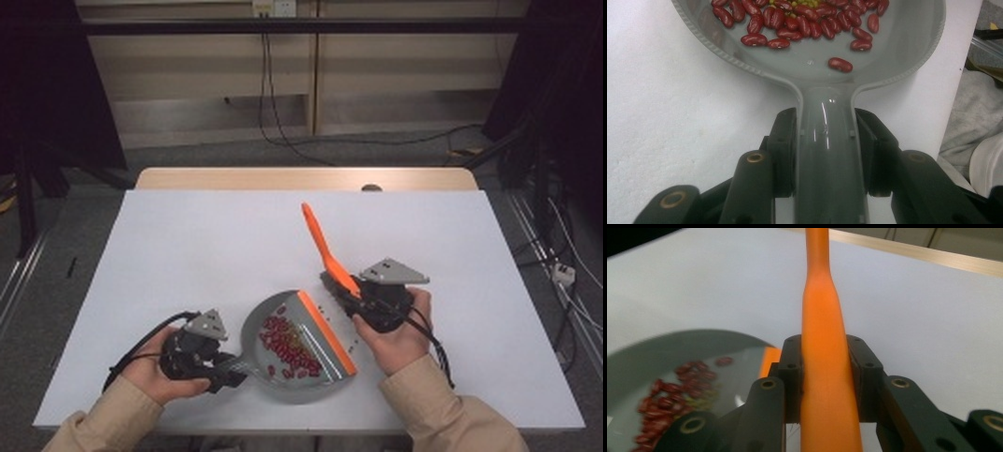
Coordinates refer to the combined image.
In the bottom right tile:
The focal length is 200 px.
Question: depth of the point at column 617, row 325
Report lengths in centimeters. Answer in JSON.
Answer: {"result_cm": 23.8}

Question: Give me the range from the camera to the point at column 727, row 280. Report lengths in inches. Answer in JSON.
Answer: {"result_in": 11.7}

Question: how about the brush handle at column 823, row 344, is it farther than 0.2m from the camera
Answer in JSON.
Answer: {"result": false}

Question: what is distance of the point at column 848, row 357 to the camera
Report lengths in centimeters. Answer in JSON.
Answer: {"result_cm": 9.3}

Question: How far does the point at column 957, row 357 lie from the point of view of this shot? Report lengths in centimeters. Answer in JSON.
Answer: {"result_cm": 19.3}

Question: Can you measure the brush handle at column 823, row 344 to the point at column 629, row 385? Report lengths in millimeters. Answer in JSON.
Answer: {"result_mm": 180}

